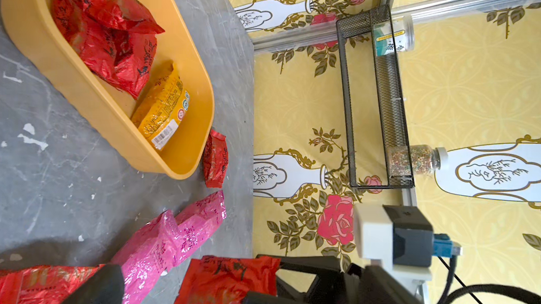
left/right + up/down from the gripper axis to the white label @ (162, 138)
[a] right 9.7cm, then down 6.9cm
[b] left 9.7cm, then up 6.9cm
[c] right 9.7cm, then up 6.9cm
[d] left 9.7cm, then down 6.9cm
[d] left 9.7cm, then down 6.9cm
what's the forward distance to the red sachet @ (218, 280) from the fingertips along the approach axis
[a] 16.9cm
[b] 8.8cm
[b] 8.8cm
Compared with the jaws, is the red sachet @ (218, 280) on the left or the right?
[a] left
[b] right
[a] left
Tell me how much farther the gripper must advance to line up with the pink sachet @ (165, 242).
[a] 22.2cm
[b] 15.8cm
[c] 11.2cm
[b] 15.8cm
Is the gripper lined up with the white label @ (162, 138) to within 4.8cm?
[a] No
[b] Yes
[a] No
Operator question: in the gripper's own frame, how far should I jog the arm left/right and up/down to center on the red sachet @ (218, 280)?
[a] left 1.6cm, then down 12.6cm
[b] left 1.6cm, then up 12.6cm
[a] left 1.6cm, then down 12.6cm
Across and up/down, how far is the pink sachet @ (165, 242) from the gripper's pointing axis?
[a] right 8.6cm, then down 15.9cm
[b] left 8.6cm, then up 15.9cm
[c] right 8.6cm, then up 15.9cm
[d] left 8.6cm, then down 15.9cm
[d] left 8.6cm, then down 15.9cm
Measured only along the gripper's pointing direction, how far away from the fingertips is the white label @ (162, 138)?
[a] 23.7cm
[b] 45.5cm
[a] 23.7cm
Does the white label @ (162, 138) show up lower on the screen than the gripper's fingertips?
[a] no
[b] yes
[a] no
